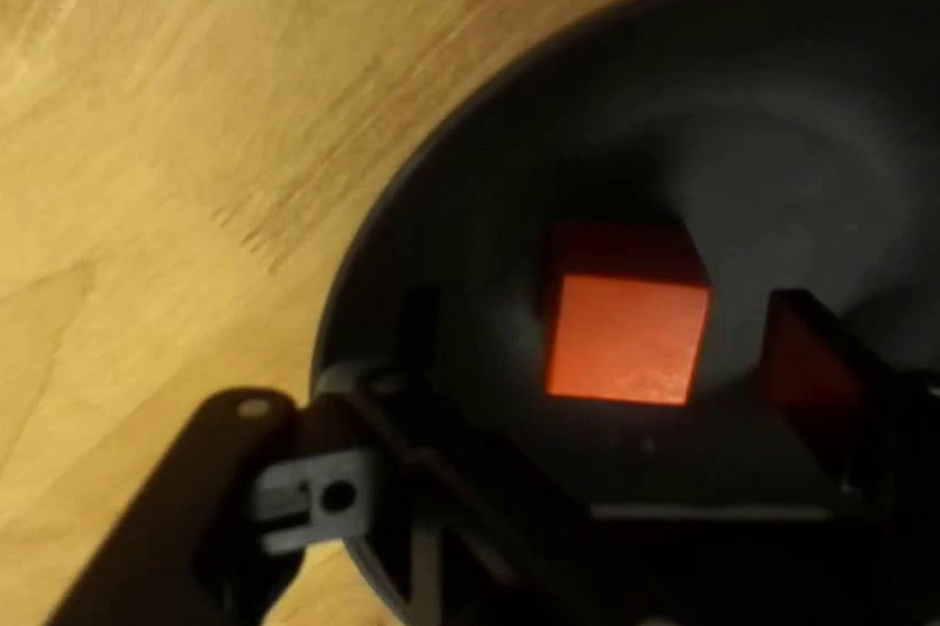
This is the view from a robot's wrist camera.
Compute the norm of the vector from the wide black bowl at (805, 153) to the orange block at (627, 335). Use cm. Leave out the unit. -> 5.9
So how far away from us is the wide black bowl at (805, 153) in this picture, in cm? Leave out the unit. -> 18.4
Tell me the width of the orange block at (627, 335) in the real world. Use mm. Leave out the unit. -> 33
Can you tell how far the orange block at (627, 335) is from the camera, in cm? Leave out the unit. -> 17.3
